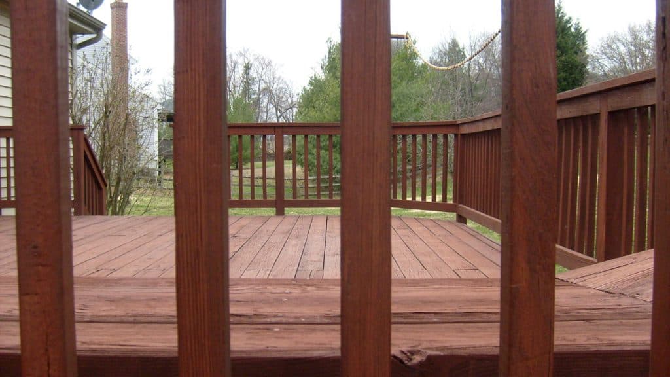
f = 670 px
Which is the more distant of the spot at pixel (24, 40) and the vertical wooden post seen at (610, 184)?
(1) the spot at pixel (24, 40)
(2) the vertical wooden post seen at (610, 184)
(2) the vertical wooden post seen at (610, 184)
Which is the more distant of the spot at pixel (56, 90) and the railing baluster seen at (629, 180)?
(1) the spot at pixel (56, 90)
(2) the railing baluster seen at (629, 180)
(2) the railing baluster seen at (629, 180)
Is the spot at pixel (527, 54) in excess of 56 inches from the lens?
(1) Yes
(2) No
(1) Yes
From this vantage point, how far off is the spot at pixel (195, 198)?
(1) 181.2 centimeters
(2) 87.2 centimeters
(1) 181.2 centimeters
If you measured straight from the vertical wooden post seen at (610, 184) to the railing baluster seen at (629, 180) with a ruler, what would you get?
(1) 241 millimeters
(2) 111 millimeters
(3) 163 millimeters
(2) 111 millimeters
